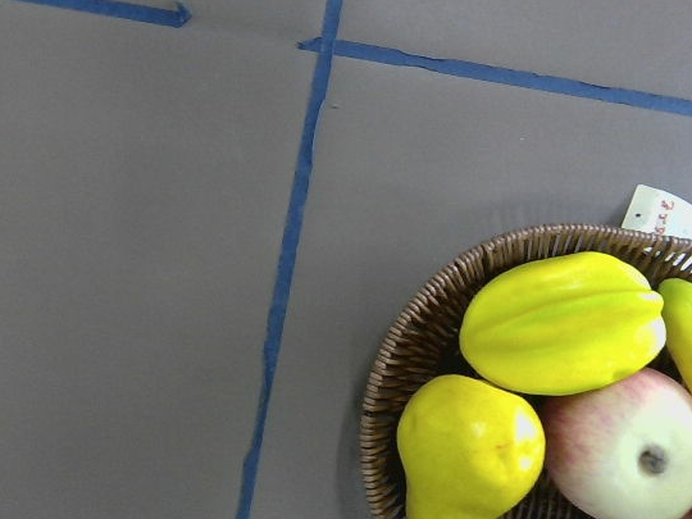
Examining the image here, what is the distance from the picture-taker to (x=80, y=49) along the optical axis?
13.94 inches

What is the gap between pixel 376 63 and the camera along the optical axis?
36.5cm

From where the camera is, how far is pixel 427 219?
0.364 meters

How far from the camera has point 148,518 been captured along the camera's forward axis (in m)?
0.348

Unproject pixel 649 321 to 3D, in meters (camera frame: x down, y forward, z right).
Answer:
(0.031, 0.302, 0.151)

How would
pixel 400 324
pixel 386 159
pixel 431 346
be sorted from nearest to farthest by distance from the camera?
1. pixel 400 324
2. pixel 431 346
3. pixel 386 159

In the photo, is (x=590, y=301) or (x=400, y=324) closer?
(x=590, y=301)

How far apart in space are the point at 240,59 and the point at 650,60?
10.16 inches

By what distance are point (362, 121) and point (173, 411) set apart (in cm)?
20.9

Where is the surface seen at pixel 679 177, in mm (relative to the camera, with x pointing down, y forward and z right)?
(-51, 375, 209)

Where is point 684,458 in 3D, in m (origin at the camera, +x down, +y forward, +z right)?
(0.093, 0.286, 0.159)

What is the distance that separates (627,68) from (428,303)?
0.203 meters

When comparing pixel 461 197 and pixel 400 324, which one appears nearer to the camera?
pixel 400 324

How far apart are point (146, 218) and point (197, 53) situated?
10.6 centimetres

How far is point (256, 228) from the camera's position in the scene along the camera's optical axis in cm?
35.8

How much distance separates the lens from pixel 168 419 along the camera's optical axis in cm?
35.1

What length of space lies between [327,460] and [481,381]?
4.31 inches

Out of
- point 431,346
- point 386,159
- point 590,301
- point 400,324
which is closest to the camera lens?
point 590,301

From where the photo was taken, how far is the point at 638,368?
30.1cm

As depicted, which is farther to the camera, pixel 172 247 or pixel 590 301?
pixel 172 247

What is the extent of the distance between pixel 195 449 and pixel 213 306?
0.084m

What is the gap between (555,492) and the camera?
35.0 cm

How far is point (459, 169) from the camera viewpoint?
366mm
